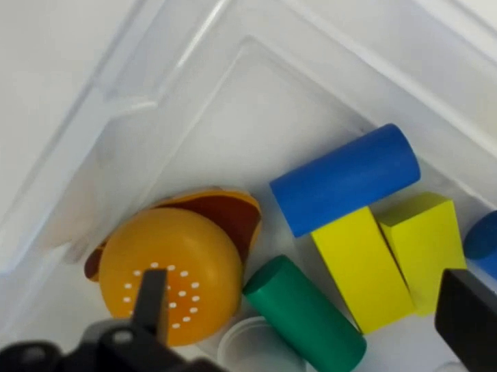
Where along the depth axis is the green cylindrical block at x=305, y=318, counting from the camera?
The depth is 23.6 cm.

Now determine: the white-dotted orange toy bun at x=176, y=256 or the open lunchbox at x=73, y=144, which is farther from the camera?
I'd go with the white-dotted orange toy bun.

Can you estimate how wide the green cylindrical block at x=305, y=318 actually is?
Roughly 2.8 cm.

